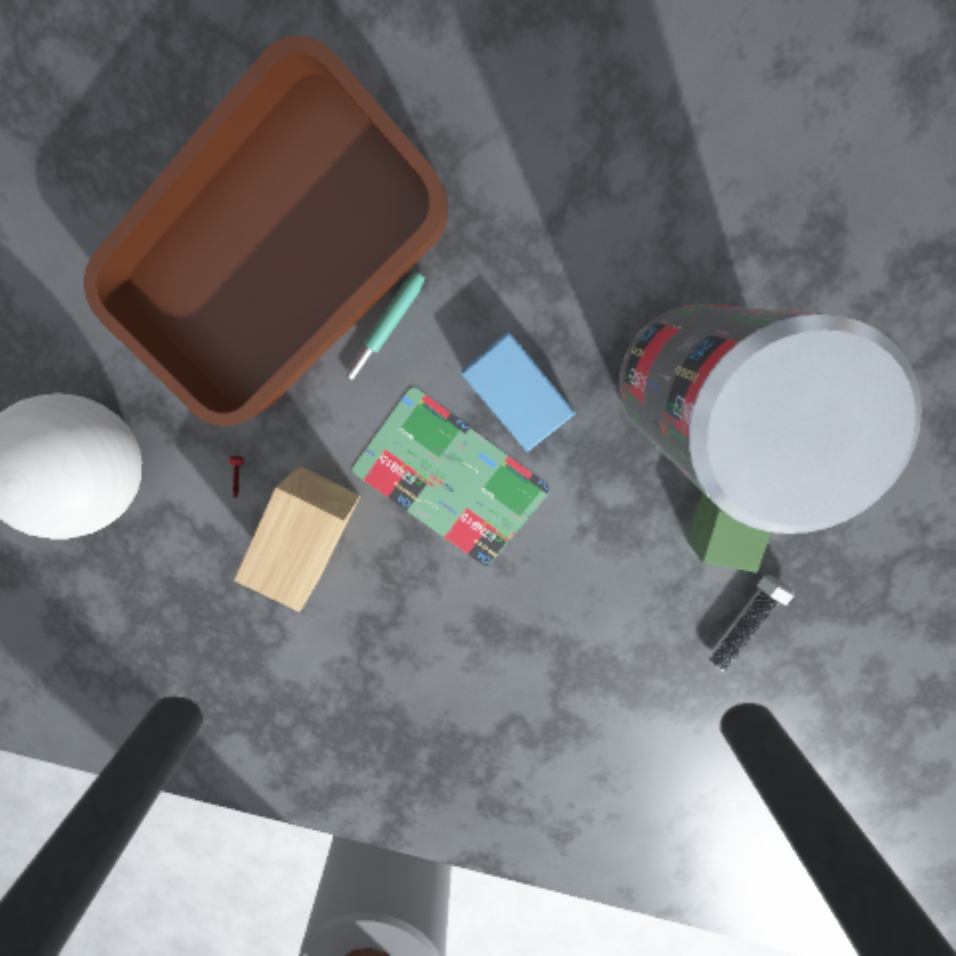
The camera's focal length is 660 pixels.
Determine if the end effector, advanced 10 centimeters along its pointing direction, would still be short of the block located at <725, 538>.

yes

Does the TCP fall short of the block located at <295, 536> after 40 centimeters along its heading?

no

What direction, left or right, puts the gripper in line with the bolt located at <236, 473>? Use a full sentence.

To grasp the bolt located at <236, 473>, the jaws have to slide left.

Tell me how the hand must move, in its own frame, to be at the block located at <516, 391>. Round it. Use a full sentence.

Reaching the block located at <516, 391> means the fingers travel 3 centimeters right, 4 centimeters up and 18 centimeters forward.

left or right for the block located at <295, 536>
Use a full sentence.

Relative to my fingers, the block located at <295, 536> is on my left.

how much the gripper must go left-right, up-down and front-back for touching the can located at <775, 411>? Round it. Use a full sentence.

In the tool frame, the can located at <775, 411> is offset from the fingertips by 9 centimeters right, 5 centimeters up and 7 centimeters forward.

